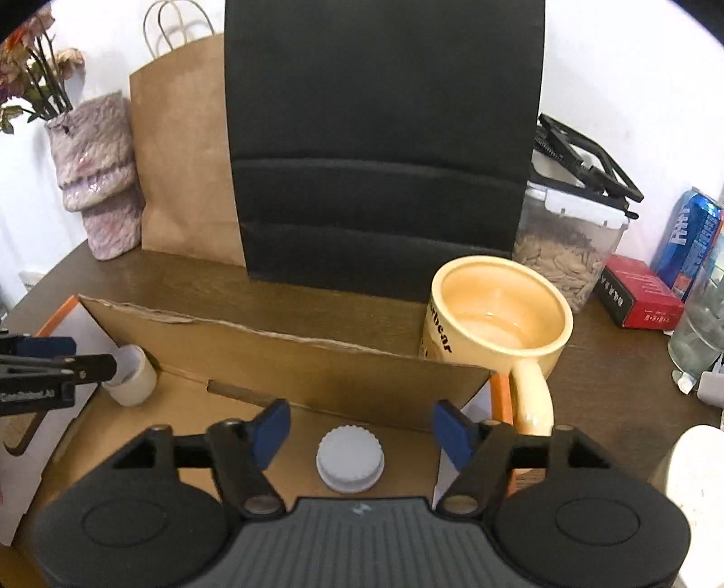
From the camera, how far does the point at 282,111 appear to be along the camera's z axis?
0.748 ft

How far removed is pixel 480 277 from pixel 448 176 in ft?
0.269

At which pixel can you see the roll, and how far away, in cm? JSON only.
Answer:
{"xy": [134, 378], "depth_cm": 21.4}

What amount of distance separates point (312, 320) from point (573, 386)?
9.25 inches

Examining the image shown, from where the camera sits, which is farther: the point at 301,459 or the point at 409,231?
the point at 409,231

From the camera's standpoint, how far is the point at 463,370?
0.169 meters

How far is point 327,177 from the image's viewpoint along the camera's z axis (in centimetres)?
25.9

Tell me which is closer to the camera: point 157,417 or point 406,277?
point 157,417

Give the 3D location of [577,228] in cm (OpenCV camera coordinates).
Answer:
(18.3, -8.3, 23.8)

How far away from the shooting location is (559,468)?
0.065 m

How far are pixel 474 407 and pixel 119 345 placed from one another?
0.947ft

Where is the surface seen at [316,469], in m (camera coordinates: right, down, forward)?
(-0.029, 0.089, 0.195)

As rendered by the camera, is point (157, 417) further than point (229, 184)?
No

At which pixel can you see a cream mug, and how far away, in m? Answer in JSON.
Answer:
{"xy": [498, 307], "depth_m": 0.233}

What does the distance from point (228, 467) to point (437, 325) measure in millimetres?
151

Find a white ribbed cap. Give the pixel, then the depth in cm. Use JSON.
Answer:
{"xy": [351, 459], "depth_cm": 18.5}

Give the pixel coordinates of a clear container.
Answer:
(566, 253)

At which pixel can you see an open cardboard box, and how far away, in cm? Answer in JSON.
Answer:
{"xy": [317, 373], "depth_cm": 19.7}

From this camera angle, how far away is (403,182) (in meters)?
0.247

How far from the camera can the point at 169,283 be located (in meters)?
0.344

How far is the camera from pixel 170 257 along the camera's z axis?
38.4 centimetres

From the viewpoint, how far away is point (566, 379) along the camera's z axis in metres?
0.243
